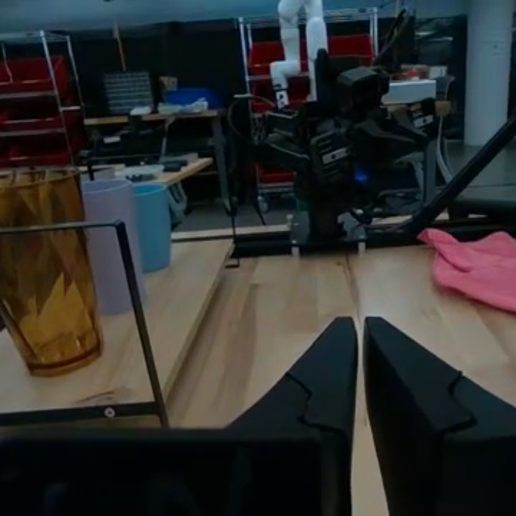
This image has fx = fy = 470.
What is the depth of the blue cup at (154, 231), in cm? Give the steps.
Actual size ≈ 10.8 cm
Opposite edges: (149, 184), (158, 268)
Size in the image = √((158 - 149)² + (268 - 184)²) = 84 px
Depth = focal length × actual size / size in the image = 470 × 10.8 / 84 = 60.4 cm
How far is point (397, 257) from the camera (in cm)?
71.9
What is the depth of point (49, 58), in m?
3.82
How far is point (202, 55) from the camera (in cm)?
401.1
